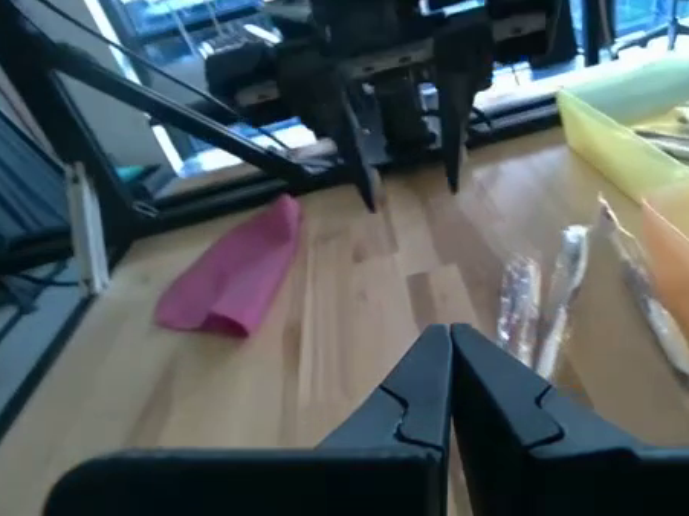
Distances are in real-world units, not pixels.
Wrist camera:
How far is point [449, 54] away from point [401, 92]? Tell me briefly.
Answer: Straight-line distance, point [449, 54] to point [401, 92]: 13.1 inches.
What margin of depth does point [401, 92] have over point [449, 54]? Tell me briefly.
Answer: Depth-wise, point [401, 92] exceeds point [449, 54] by 12.6 inches.
Work out whether point [639, 5] or point [575, 472] is the more distant one. Tell me briefly.
Answer: For point [639, 5] versus point [575, 472], the deeper object is point [639, 5].
Estimate how far from the lens point [460, 86] is. Tell me briefly.
Answer: The range from the camera to point [460, 86] is 9.4 inches.
